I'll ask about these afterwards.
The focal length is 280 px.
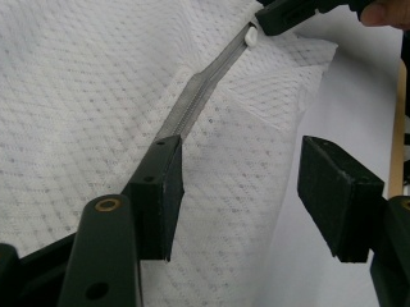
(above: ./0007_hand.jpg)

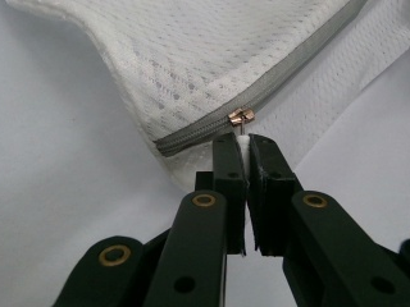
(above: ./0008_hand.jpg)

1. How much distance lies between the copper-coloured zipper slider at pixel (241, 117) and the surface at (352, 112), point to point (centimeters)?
14 cm
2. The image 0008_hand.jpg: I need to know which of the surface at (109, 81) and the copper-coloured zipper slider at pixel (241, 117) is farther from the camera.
the surface at (109, 81)
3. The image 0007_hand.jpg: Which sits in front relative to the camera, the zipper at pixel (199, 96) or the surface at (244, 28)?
the zipper at pixel (199, 96)
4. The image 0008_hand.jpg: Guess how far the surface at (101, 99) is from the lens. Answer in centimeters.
15 cm
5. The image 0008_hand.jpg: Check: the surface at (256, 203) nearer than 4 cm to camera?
no
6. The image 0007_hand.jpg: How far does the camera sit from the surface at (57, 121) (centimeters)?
14 cm
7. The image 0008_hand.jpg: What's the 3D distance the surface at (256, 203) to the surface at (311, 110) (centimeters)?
14 cm
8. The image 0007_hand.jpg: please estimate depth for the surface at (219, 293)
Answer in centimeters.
13 cm
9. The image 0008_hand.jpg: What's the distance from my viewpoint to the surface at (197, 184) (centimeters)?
9 cm
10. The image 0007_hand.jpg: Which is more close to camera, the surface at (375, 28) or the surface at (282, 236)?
the surface at (282, 236)
